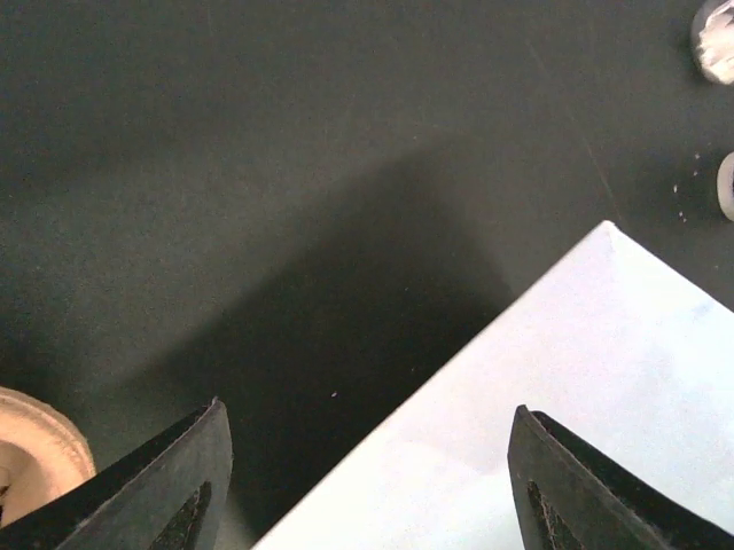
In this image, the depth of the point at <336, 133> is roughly 0.228 m.
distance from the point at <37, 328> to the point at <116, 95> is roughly 0.099 m
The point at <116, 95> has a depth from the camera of 0.185 m.
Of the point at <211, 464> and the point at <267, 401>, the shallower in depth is the point at <211, 464>.
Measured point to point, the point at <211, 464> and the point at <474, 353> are 0.102 m apart.
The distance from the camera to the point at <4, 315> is 0.170 m.
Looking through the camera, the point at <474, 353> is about 0.160 m away.
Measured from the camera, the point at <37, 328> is 0.175 m away.
